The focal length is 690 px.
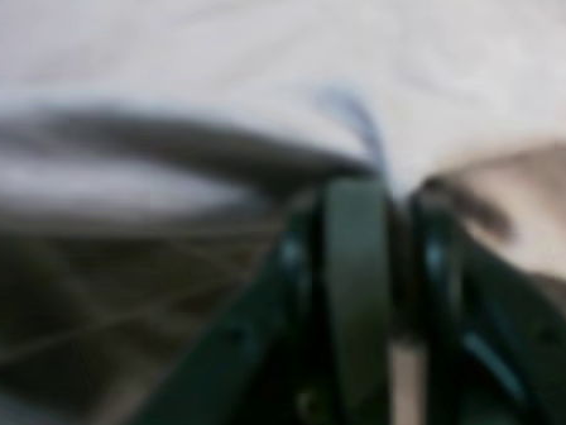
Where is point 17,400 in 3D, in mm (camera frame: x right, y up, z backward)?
(-66, -48, -183)

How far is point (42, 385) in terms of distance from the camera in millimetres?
183

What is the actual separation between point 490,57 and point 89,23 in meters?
0.133

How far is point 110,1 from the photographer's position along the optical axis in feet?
0.819

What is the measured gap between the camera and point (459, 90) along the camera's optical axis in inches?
8.95

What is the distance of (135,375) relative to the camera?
7.06 inches

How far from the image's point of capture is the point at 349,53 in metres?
0.237

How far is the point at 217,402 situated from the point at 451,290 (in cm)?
3.6

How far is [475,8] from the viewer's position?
0.243 m

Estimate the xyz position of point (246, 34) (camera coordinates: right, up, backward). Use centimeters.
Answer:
(-1.0, 5.8, -24.1)

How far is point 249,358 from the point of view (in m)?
0.080

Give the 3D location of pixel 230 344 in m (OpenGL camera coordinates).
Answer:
(-0.006, -0.016, -0.084)

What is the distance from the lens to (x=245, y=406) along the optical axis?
7.5cm

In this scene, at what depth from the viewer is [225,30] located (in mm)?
241
